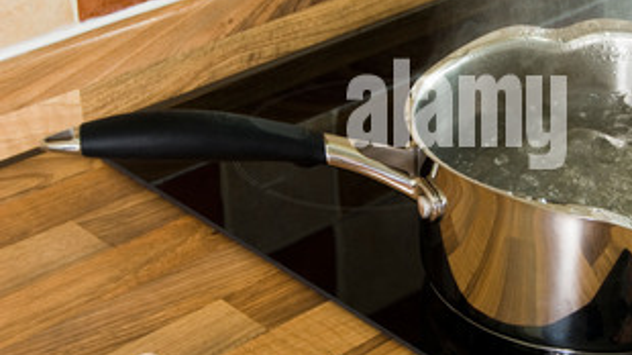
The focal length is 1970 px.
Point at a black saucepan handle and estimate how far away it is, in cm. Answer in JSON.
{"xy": [200, 137], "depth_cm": 105.2}
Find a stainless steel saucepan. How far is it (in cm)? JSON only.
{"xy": [549, 211], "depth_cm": 97.7}
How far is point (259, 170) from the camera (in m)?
1.187
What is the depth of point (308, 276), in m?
1.090
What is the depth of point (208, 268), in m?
1.087
